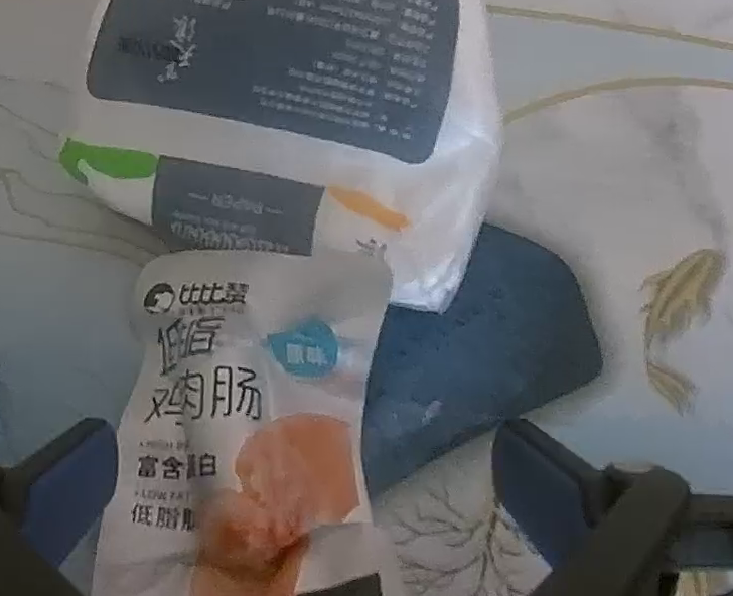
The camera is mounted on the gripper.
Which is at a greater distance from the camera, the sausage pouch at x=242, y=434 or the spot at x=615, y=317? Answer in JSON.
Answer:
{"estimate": "spot at x=615, y=317"}
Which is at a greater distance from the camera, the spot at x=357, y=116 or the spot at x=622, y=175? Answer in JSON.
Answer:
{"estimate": "spot at x=622, y=175"}
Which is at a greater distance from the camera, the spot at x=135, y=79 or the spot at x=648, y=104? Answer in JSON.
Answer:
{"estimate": "spot at x=648, y=104"}
